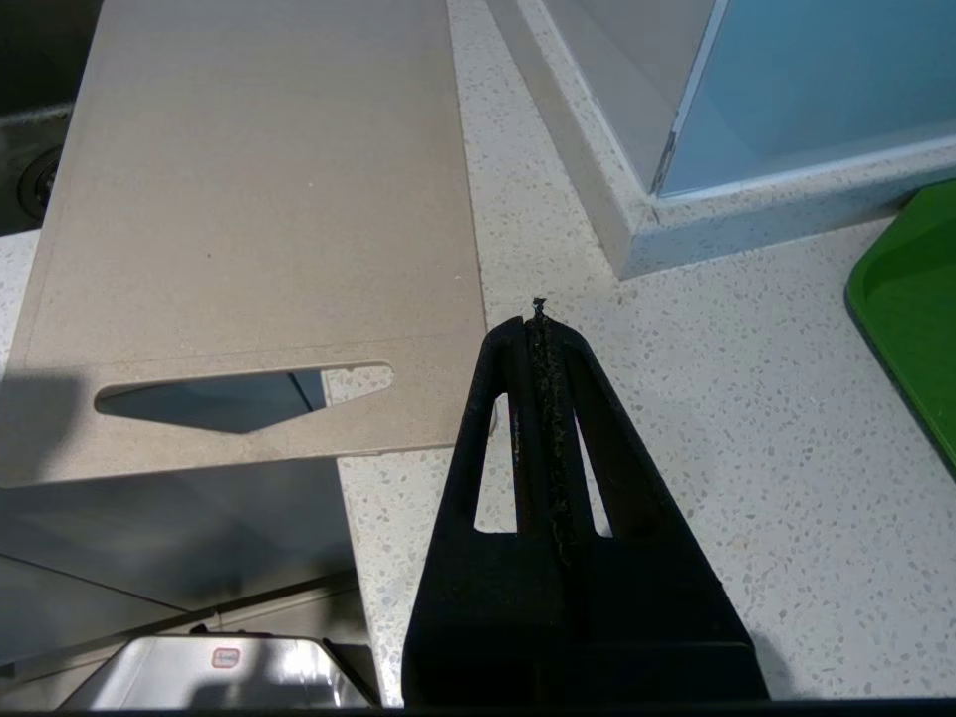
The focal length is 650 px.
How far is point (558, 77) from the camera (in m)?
0.37
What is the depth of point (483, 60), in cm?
43.5
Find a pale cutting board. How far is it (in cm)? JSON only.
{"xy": [258, 250], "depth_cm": 36.0}
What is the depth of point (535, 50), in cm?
38.8
